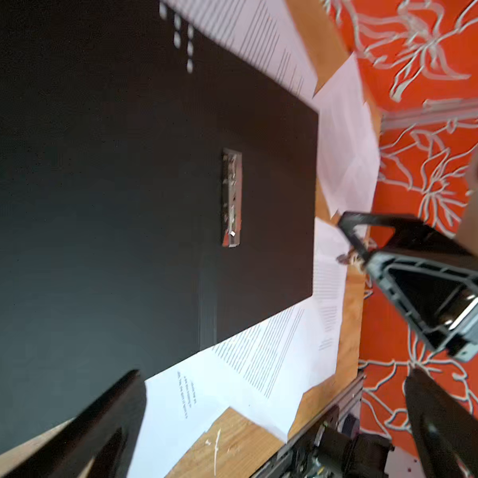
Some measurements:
In the tool frame, the sheet located at (253, 28) is offset from the fingertips by 0.7 inches left, 5.8 inches up and 13.0 inches forward.
